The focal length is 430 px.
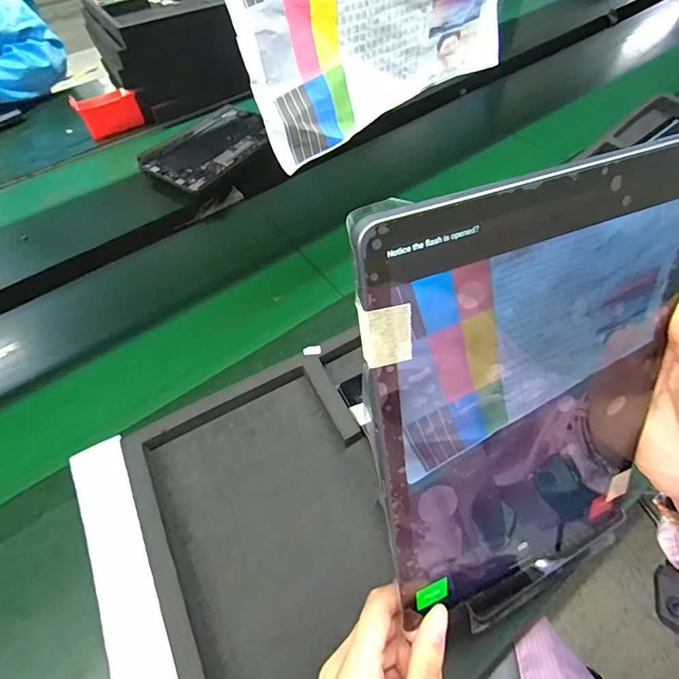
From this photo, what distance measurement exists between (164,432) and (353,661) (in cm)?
31.8

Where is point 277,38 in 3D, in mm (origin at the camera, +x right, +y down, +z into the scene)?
(-46, -223, 302)

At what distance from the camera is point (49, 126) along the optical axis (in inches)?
42.08

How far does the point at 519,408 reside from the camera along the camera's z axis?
0.208m

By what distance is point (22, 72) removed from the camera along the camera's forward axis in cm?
98.4

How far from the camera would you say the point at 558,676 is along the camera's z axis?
463 mm

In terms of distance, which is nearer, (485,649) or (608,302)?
(608,302)

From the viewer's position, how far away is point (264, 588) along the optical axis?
415mm

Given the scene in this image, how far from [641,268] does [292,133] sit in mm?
269

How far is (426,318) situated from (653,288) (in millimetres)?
121

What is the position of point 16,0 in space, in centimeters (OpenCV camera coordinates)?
(-73.5, -77.4, 92.7)

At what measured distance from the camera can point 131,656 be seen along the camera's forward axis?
0.386m

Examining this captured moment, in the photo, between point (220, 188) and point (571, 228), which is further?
point (220, 188)

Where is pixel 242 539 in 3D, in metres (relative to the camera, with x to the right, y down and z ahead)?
(-0.095, 0.192, 0.441)

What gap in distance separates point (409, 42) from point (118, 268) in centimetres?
55.8

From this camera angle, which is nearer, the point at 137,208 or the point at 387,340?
the point at 387,340

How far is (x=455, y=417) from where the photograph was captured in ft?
0.642

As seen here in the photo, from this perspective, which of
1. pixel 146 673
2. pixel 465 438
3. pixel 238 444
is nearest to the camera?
pixel 465 438

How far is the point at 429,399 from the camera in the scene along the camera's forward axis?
0.183m

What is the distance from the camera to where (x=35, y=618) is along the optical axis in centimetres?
41.1

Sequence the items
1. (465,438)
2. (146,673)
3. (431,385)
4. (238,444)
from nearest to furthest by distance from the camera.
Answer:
(431,385) < (465,438) < (146,673) < (238,444)

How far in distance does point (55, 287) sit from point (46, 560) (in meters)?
0.402

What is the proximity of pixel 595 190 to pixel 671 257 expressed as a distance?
6.5 centimetres
